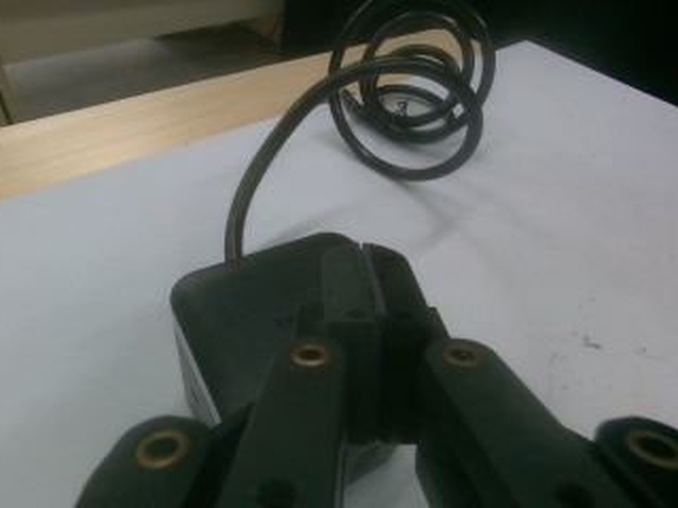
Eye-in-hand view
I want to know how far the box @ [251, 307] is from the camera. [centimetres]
It's about 12.2 cm away.
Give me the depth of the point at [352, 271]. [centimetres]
10.0 cm from the camera.
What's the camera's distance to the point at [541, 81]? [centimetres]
Estimated at 41.2 cm.
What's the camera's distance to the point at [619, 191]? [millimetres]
305 mm or so.
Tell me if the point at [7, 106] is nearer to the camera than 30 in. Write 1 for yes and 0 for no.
0
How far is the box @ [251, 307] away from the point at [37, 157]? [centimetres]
About 22.9 cm, straight-line.
